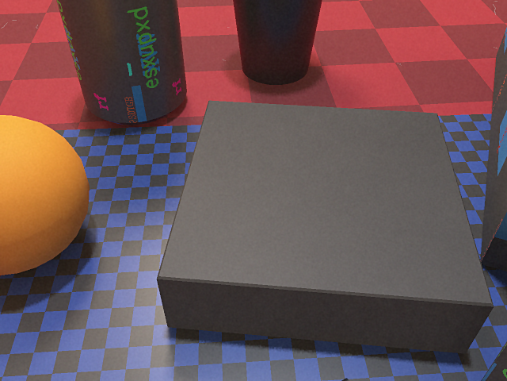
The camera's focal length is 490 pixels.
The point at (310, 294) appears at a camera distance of 18.4 cm.
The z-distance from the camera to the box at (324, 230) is 20.3 cm.
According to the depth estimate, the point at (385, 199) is 21.6 cm from the camera.
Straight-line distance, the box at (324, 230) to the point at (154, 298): 8.3 cm.
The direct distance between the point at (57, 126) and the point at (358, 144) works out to 19.4 cm.
